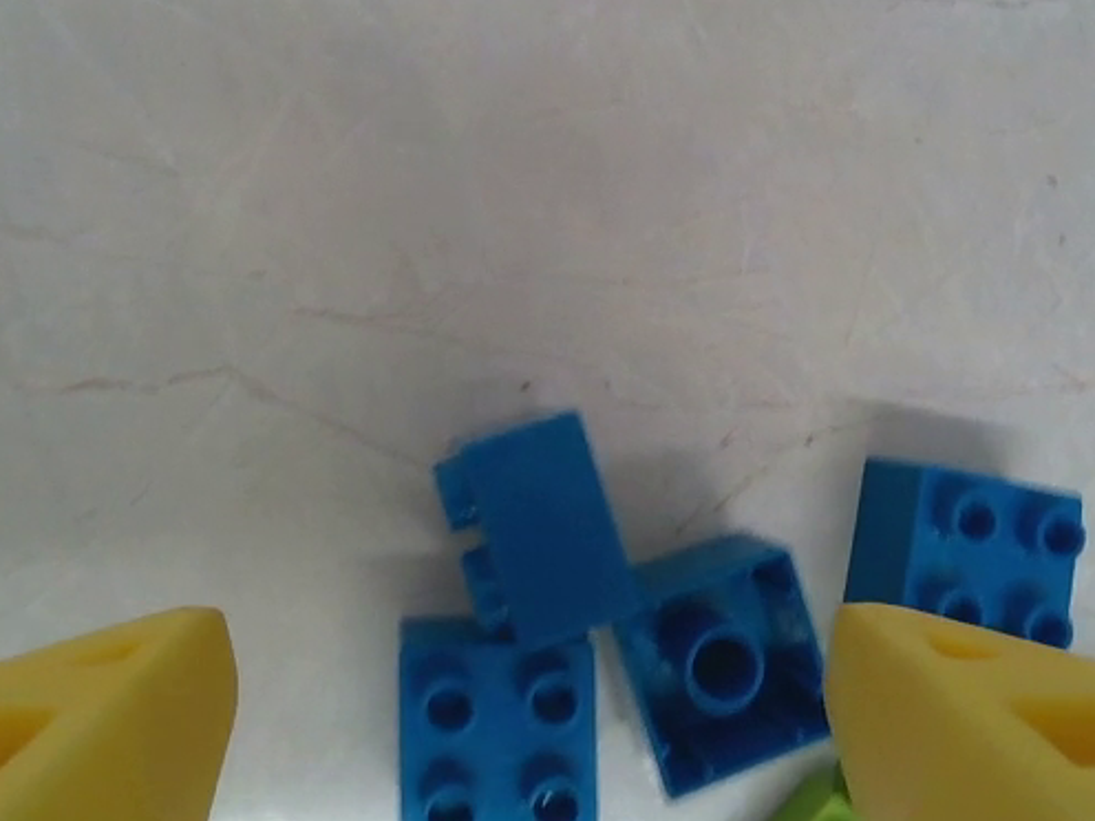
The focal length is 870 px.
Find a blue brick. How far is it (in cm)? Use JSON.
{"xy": [723, 663], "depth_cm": 14.2}
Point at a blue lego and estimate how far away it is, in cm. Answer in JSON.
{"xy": [497, 713], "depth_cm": 13.4}
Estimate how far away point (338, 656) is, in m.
0.151
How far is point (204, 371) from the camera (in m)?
0.152
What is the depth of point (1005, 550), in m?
0.148
